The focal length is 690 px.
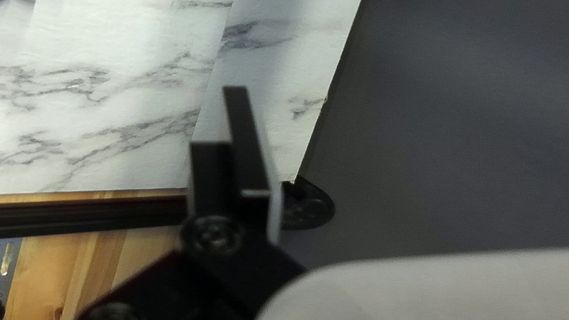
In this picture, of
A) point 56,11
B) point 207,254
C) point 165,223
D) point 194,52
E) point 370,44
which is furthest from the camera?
point 370,44

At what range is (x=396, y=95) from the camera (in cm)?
67.5

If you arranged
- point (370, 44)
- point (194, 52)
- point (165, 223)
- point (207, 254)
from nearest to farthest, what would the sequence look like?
1. point (207, 254)
2. point (194, 52)
3. point (165, 223)
4. point (370, 44)

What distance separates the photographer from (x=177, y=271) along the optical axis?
102 millimetres

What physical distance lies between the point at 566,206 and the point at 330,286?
21.23 inches

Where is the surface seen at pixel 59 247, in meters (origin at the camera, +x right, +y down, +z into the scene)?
(-0.189, 0.075, 0.560)

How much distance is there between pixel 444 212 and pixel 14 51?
400 millimetres

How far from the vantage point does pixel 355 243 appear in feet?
2.36

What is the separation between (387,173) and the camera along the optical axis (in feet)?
2.26

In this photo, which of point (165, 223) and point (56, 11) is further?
point (165, 223)

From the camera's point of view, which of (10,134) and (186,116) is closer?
(10,134)

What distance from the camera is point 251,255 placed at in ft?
0.33

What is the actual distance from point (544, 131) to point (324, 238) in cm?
25.3

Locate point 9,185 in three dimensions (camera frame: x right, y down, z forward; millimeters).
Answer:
(-208, 21, 497)

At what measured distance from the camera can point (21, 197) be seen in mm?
511

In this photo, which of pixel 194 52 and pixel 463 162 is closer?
pixel 194 52

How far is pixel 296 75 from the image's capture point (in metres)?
0.66

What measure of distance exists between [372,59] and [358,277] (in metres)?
0.63

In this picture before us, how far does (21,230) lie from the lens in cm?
51.2

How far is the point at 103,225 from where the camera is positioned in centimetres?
56.6

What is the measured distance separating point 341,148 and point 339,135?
0.01 m

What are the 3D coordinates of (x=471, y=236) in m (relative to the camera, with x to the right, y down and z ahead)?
(0.156, 0.064, 0.632)

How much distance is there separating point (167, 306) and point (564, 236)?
0.53 meters
